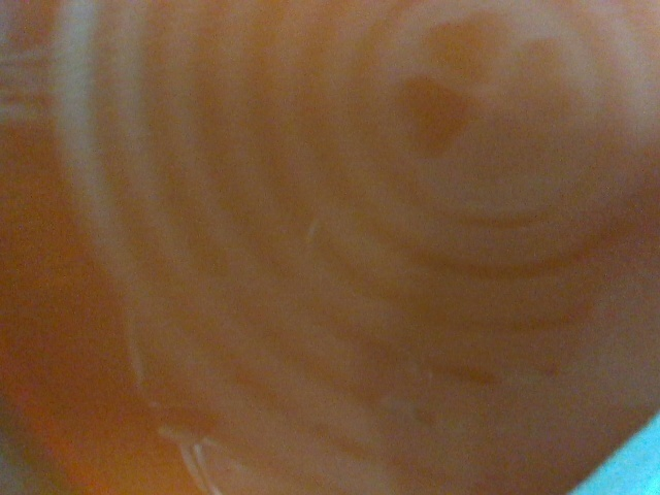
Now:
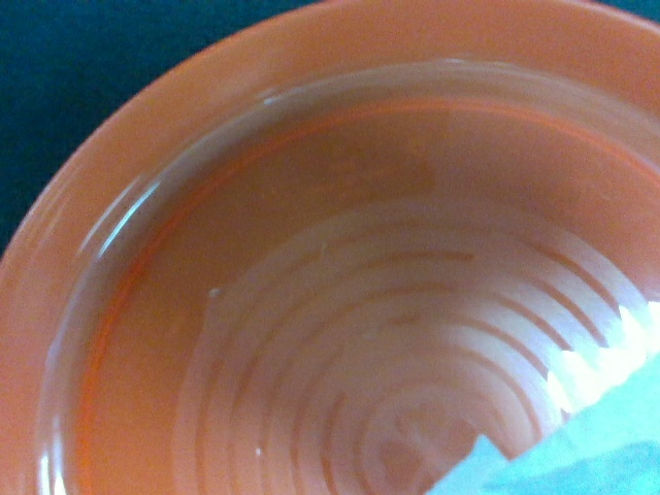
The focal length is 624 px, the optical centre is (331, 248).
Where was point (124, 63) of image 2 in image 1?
out of view
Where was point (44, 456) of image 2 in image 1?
out of view
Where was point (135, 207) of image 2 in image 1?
out of view
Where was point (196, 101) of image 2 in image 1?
out of view
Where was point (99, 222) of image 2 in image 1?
out of view
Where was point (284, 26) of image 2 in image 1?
out of view
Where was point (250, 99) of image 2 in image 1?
out of view
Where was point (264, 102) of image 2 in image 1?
out of view
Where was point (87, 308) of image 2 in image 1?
out of view
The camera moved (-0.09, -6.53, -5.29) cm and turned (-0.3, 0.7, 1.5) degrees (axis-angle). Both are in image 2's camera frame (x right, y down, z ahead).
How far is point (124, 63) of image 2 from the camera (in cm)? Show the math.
In image 1: out of view, so can't triangulate
Depth ≈ 13.6 cm
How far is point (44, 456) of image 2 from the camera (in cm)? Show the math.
In image 1: out of view, so can't triangulate
Depth ≈ 13.4 cm
